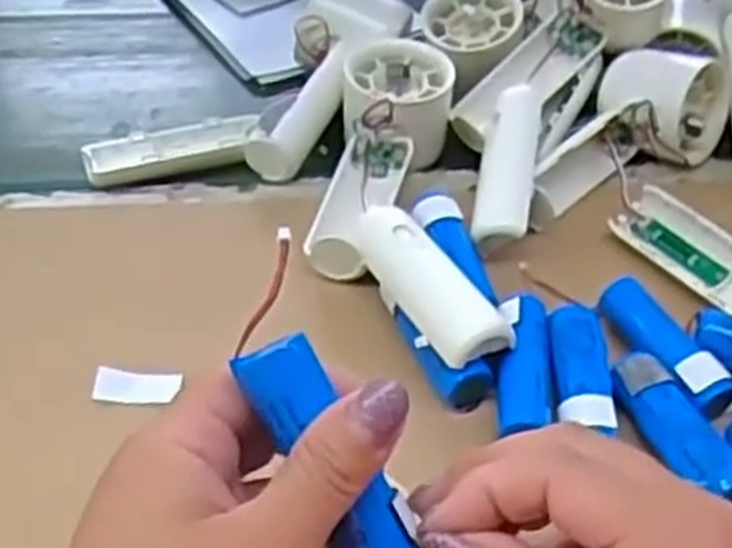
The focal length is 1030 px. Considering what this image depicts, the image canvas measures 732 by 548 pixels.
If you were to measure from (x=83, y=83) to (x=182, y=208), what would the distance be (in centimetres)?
13.2

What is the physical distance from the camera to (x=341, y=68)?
542 mm

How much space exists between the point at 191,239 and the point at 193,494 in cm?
25.9

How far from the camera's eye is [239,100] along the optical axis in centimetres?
60.4

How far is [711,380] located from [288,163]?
23.4 centimetres

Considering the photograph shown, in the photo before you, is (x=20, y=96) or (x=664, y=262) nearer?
(x=664, y=262)

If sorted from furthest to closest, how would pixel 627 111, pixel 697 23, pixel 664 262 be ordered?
pixel 697 23 → pixel 627 111 → pixel 664 262

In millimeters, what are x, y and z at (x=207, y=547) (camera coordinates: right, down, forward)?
(-38, 65, 248)

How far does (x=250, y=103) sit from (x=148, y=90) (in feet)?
0.198

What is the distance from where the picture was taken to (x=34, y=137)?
0.567 metres

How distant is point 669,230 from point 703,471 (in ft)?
0.473

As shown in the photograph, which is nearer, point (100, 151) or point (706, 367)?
point (706, 367)

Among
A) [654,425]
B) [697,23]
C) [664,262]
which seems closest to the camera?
[654,425]

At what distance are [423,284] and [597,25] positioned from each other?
0.668ft

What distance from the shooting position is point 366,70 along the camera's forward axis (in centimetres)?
55.0

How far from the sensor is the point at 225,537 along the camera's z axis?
0.250 metres

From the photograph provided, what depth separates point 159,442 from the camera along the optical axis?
0.890 feet

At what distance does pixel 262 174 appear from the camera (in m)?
0.536

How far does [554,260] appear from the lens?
0.498 m

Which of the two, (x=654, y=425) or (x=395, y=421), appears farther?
(x=654, y=425)

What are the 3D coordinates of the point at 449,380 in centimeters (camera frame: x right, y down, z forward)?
(3.5, 4.4, 42.8)

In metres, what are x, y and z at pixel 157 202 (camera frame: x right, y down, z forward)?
(-0.105, -0.036, 0.525)

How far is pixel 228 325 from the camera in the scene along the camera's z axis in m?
0.463
